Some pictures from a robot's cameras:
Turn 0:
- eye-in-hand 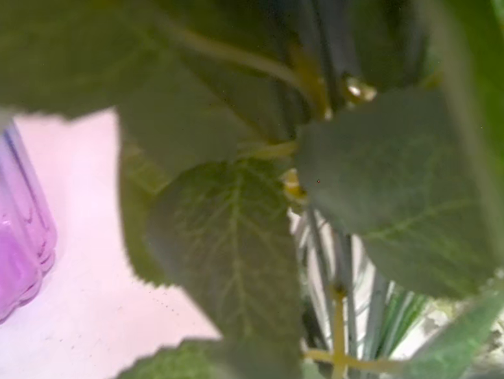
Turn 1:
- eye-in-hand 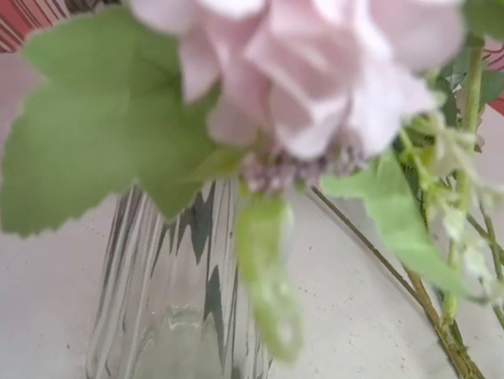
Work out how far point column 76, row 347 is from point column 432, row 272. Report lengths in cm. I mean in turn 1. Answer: Approx. 25.7 cm.
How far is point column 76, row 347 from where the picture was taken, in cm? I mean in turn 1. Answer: Approx. 28.4 cm.
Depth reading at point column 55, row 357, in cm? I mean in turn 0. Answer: Approx. 30.5 cm.
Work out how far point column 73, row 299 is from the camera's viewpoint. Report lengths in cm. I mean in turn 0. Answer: Approx. 33.2 cm.
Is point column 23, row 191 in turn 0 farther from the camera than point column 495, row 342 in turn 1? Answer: Nope.
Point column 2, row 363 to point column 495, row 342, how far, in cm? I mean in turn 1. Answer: Approx. 33.8 cm.
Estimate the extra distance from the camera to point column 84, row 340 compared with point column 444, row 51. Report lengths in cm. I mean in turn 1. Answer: Approx. 23.6 cm.
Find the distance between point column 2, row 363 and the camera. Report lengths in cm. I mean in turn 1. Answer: Approx. 27.3 cm.
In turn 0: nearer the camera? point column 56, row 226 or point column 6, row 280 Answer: Point column 6, row 280.
